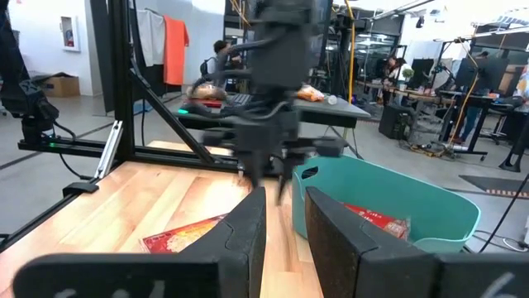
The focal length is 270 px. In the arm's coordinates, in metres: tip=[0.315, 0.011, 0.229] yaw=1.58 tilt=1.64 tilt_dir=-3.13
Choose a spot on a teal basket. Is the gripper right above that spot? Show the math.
Teal basket: at (437, 210)
Spot straight below the gripper: below the image
Gap right in the image ≈ 0.303 m
Gap up in the image ≈ 0.293 m
Image right, in the arm's axes = (cos(yaw), sin(yaw)) = (cos(1.58), sin(1.58)) = (-0.009, 1.000)
Image up, in the arm's axes = (-sin(yaw), cos(yaw)) = (-1.000, -0.009)
Move = gap right × image right + gap up × image up = 0.303 × (-0.009, 1.000) + 0.293 × (-1.000, -0.009) = (-0.296, 0.300) m
Goal = tip + move = (0.315, 0.011) + (-0.296, 0.300) = (0.019, 0.311) m
Length of the move = √((-0.296)² + 0.300²) = 0.421 m
Lined up (within 0.02 m)? 0.421 ≥ 0.02, so no
